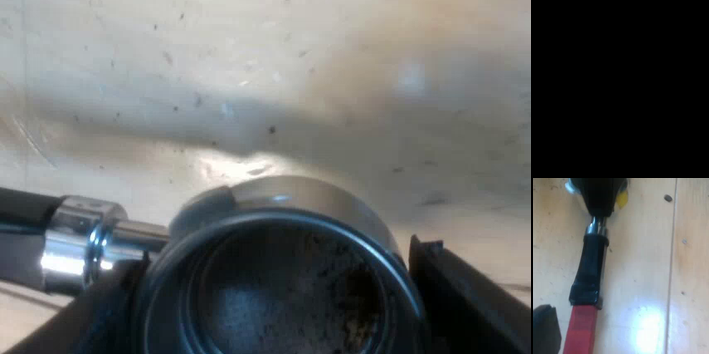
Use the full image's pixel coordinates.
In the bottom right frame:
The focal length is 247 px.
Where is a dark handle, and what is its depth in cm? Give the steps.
Pixel: (591, 268)
Edge pixels: (582, 304), (595, 234)
Size in pixels = sqrt((595 - 582)^2 + (304 - 234)^2) = 71 px
Actual size ≈ 7.3 cm
Distance from the camera = focal length * actual size / size in pixels = 247 * 7.3 / 71 = 25.4 cm
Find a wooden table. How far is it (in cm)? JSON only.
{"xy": [707, 260], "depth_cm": 32.7}
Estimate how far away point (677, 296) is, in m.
0.309
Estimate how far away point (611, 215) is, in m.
0.353
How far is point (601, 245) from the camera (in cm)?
25.5
